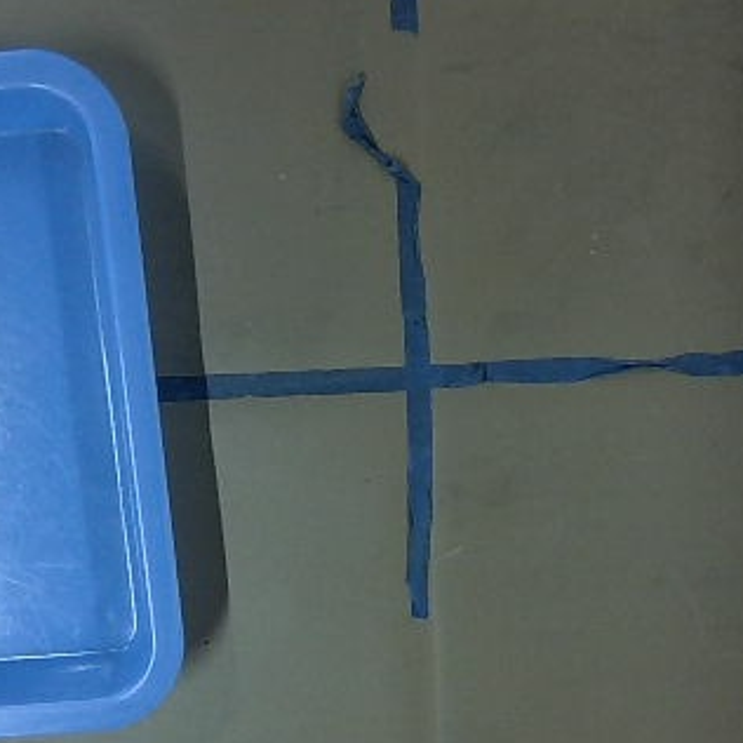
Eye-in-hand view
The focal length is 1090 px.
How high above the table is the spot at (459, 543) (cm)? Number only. 0.0
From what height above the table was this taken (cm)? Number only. 44.3
